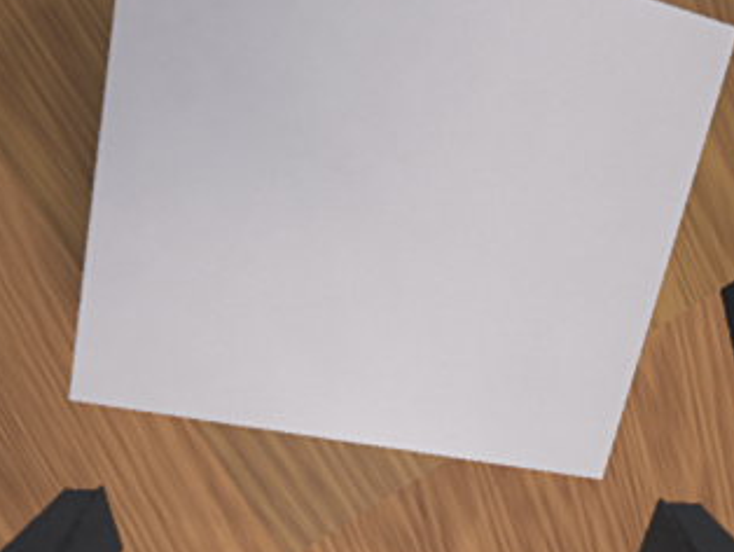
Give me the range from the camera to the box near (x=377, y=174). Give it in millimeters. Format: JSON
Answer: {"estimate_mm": 245}
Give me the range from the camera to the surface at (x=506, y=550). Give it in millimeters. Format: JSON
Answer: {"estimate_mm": 351}
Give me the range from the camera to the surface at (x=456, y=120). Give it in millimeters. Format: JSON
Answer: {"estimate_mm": 249}
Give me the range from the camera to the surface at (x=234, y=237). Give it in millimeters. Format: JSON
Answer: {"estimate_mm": 238}
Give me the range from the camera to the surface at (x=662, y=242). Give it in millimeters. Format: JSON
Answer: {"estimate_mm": 268}
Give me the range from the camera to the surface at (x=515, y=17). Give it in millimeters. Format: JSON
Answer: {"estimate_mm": 251}
